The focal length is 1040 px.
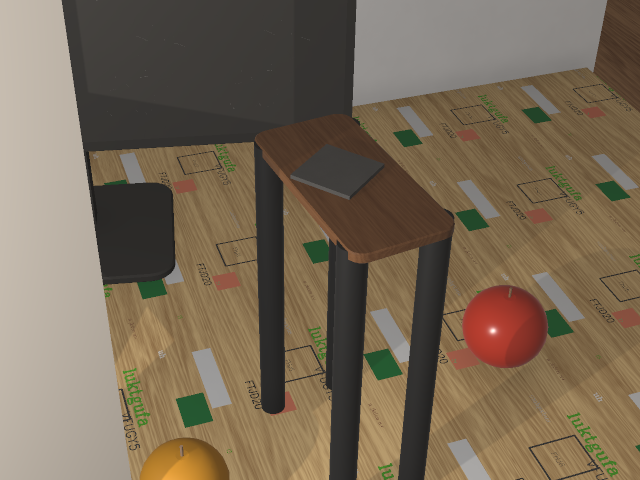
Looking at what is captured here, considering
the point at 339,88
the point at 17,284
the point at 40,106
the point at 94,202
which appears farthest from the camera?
the point at 94,202

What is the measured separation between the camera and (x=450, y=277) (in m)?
1.07

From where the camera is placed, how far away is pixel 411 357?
760 millimetres

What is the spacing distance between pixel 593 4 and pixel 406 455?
79.8 cm

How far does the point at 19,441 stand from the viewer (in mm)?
669

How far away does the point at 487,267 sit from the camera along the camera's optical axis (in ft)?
3.56

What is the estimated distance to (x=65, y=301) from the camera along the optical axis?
0.63 m

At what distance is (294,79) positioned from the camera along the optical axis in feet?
3.38

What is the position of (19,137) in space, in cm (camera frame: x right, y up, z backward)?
(-16.0, 5.5, -55.4)

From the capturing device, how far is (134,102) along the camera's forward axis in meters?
1.02

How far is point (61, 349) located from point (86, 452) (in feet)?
0.32

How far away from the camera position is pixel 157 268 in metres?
1.06

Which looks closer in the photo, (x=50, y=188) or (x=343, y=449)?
(x=50, y=188)

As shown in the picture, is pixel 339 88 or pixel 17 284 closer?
pixel 17 284

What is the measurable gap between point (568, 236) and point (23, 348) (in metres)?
0.68

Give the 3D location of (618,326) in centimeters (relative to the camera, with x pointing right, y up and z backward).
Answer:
(29.2, -8.5, -101.5)

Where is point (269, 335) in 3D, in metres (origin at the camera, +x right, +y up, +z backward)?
(-0.042, -0.079, -0.859)

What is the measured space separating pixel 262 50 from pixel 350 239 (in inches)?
15.48

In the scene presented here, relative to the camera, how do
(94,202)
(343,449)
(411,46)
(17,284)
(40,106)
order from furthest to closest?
(411,46) > (94,202) > (343,449) > (17,284) > (40,106)

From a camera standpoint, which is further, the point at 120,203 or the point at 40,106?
the point at 120,203

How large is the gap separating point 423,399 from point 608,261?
403 mm

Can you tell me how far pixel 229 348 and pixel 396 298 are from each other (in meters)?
0.18

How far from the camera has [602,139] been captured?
129.1 cm
